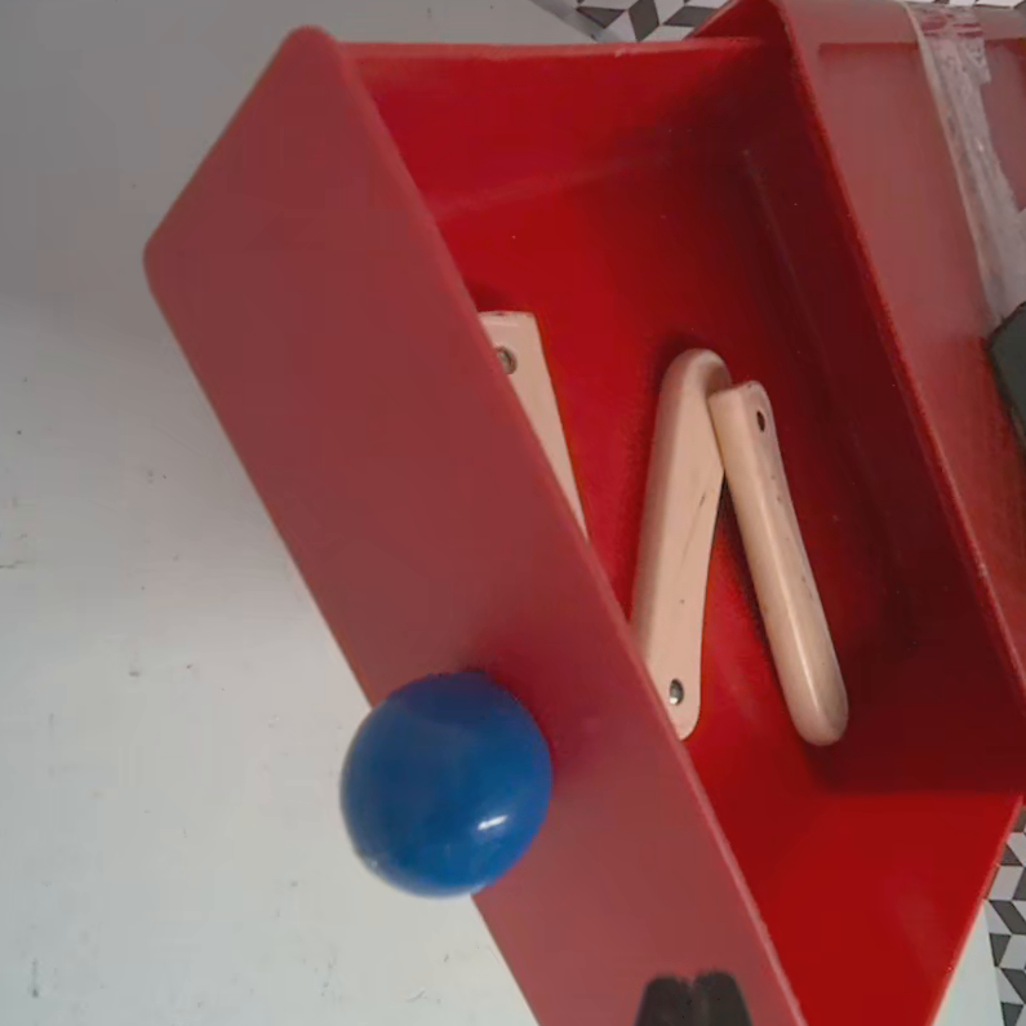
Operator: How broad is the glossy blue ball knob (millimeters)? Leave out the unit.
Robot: 29
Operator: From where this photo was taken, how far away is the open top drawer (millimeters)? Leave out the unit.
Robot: 132
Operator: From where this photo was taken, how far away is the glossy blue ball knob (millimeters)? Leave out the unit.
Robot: 119
